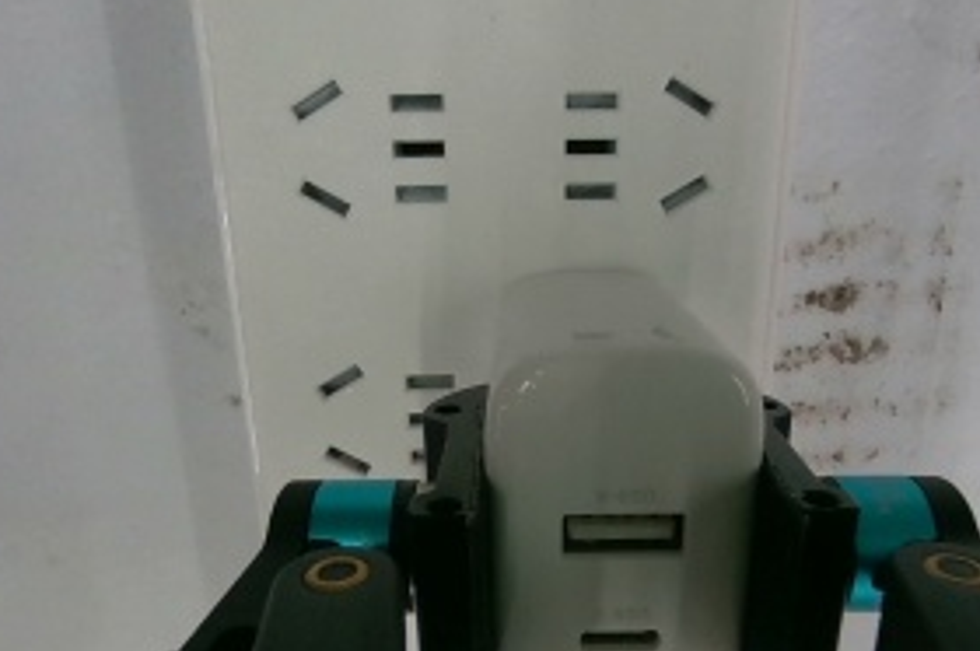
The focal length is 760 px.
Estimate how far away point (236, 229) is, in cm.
11.3
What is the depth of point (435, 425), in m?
0.118
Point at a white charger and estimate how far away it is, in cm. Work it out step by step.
Location: (621, 411)
Opposite edges: (495, 509), (750, 509)
Span in the image = 750 - 495 = 255 px
True span ≈ 2.8 cm
Depth = focal length * true span / span in the image = 760 * 2.8 / 255 = 8.3 cm
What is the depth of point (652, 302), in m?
0.089
